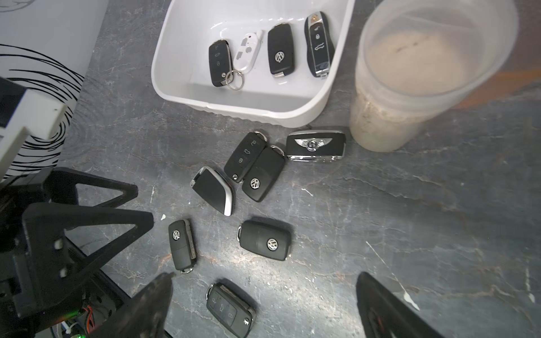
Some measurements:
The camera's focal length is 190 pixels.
jaw alignment to the black car key @ column 228, row 308:
left: 4.6 cm, down: 15.7 cm
lateral and vertical fingertip move to the black flip key @ column 280, row 48:
right: 1.8 cm, up: 10.8 cm
TCP approach distance the black car key @ column 228, row 308:
7.2 cm
the black flip key @ column 280, row 48 forward offset from the fingertips along the approach axis:
22.3 cm
